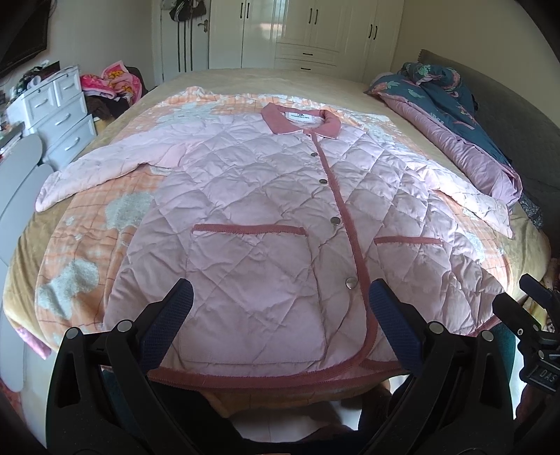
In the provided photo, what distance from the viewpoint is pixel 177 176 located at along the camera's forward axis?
32.8cm

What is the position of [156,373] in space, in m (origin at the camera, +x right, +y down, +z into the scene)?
(-0.122, 0.148, 0.148)

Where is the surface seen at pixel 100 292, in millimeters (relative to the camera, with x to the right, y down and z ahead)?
(-236, 91, 199)

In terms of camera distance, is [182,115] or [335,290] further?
[182,115]

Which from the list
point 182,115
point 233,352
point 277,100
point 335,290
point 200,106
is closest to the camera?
point 233,352

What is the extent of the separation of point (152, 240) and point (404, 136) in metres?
0.88

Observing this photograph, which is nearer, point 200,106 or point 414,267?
point 414,267

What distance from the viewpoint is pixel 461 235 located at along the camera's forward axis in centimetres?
29.8

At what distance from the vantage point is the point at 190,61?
224.1cm

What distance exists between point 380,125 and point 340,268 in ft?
2.33

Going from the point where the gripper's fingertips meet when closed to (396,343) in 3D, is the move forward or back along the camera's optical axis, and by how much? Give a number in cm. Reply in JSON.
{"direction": "back", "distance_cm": 6.0}

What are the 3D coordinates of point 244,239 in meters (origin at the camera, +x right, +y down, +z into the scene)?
(-0.042, 0.019, 0.254)

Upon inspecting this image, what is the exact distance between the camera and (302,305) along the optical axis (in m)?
0.21

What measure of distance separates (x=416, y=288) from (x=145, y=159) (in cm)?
49.6

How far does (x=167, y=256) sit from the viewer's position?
22.4 cm

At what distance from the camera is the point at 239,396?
0.17 metres

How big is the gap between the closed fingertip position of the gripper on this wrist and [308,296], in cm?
10.4

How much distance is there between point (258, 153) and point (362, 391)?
0.44m

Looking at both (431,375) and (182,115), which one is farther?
(182,115)

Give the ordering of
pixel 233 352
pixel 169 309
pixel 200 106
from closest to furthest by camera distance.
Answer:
1. pixel 169 309
2. pixel 233 352
3. pixel 200 106

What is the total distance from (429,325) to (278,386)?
168 millimetres

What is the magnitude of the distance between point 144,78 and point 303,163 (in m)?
3.16

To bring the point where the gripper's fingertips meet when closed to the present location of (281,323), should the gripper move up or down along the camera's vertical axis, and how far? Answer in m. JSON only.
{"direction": "down", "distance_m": 0.064}

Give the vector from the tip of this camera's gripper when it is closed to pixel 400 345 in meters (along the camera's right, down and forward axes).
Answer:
(0.049, 0.015, -0.064)

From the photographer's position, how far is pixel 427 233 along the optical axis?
0.30m

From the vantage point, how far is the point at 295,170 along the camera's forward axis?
0.39 meters

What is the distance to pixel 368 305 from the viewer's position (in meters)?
0.22
